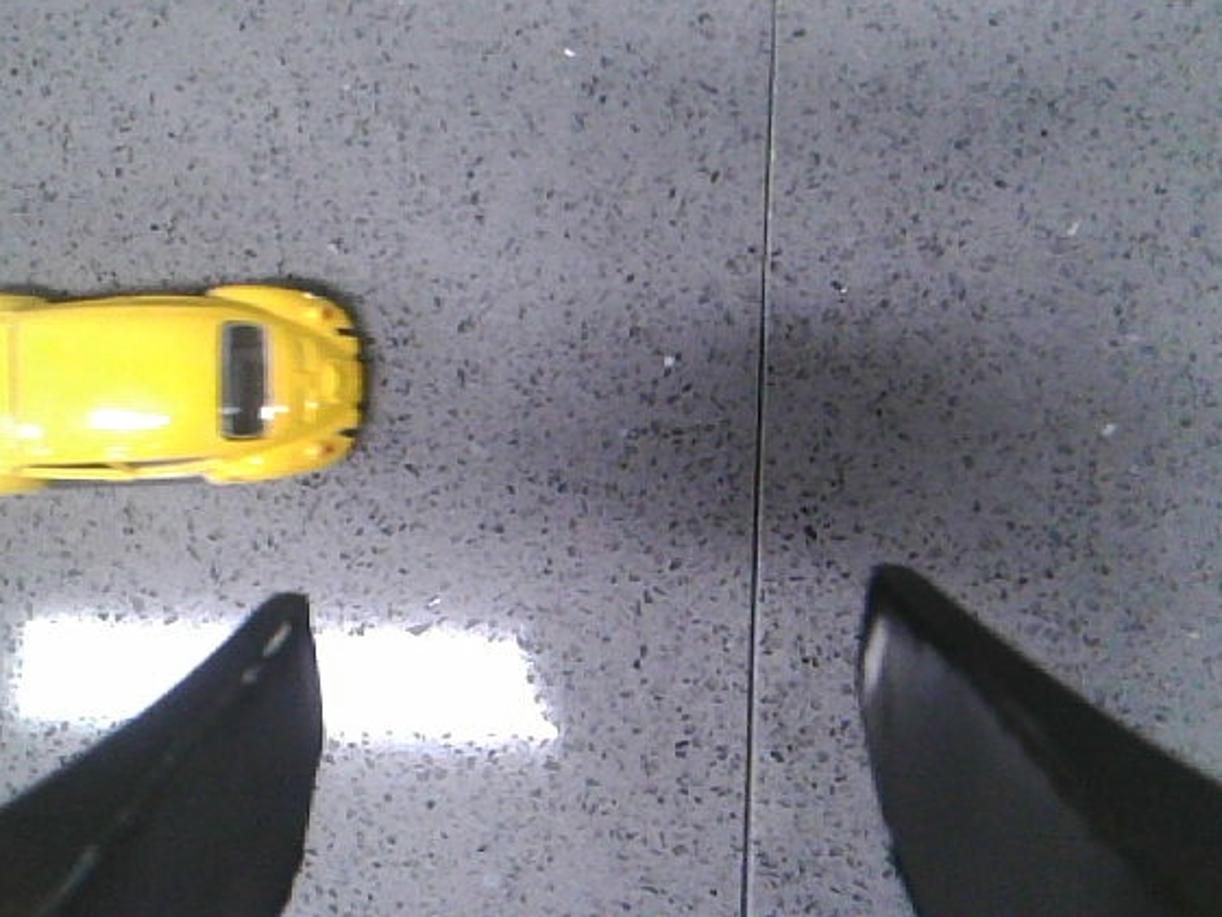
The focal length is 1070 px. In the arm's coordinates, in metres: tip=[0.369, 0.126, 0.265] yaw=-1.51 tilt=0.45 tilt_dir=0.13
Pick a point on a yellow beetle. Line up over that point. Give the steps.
Yellow beetle: at (227, 384)
Where the gripper would land: (625, 552)
Error right in the picture ≈ -0.089 m
Error up in the picture ≈ 0.041 m
Picture right, in the arm's axes = (cos(yaw), sin(yaw)) = (cos(-1.51), sin(-1.51)) = (0.061, -0.998)
Picture up, in the arm's axes = (-sin(yaw), cos(yaw)) = (0.998, 0.061)
Move = error right × picture right + error up × picture up = -0.089 × (0.061, -0.998) + 0.041 × (0.998, 0.061) = (0.035, 0.091) m
Target = tip + move = (0.369, 0.126) + (0.035, 0.091) = (0.404, 0.217) m
Length of the move = √(0.035² + 0.091²) = 0.097 m
Lined up to begin with (within 0.02 m)? 0.097 ≥ 0.02, so no
